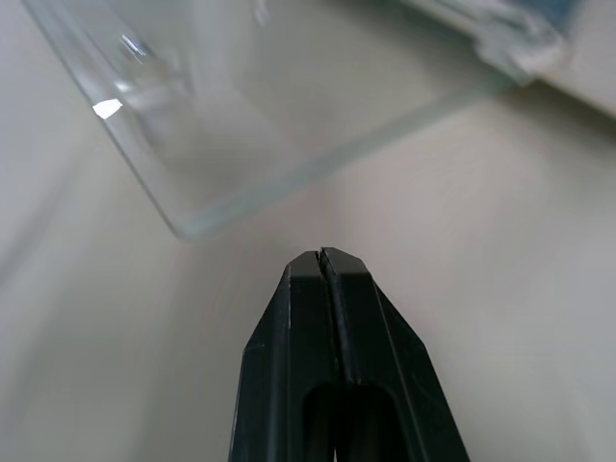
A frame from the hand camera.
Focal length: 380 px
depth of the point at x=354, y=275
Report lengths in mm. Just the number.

74

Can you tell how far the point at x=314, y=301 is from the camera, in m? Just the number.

0.069

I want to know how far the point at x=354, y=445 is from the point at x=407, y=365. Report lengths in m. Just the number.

0.016

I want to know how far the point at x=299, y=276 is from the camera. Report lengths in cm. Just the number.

7.5

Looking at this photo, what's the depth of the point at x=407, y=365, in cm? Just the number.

6.0

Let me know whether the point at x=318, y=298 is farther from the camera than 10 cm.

No

